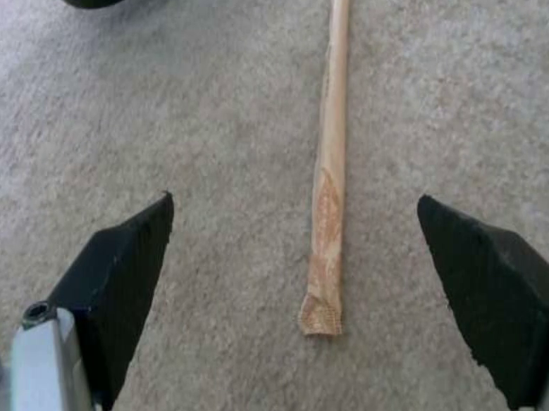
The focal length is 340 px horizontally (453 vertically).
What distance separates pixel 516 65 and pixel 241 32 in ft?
0.645

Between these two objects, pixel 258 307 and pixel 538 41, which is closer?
pixel 258 307

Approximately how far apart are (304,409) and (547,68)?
0.198 meters

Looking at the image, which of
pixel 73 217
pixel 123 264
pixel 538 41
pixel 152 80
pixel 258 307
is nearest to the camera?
pixel 123 264

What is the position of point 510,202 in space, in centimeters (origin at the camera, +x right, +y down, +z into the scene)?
(11.7, -0.1, 17.2)

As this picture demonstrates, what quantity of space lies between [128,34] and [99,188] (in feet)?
0.479

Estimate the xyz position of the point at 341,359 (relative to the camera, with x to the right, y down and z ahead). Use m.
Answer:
(0.031, 0.054, 0.159)

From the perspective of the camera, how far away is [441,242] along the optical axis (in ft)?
0.376

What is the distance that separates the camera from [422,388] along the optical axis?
147mm

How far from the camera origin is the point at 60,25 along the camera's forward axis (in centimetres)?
39.0

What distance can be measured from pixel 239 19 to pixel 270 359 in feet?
0.732

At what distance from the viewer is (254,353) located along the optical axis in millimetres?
170

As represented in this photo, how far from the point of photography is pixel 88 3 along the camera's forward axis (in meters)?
0.318

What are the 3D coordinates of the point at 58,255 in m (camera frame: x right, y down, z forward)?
(-0.149, 0.026, 0.232)

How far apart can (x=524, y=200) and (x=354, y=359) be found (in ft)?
0.341

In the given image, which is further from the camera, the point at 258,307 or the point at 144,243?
the point at 258,307

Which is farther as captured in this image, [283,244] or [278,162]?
[278,162]

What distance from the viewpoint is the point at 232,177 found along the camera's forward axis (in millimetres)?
223

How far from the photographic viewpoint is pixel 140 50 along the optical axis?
31.9 centimetres

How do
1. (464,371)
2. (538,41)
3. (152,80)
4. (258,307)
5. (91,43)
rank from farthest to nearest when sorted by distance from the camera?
1. (91,43)
2. (152,80)
3. (538,41)
4. (258,307)
5. (464,371)

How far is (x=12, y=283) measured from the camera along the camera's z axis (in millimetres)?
231

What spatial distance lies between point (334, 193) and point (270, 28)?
0.146 m

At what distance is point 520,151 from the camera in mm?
182
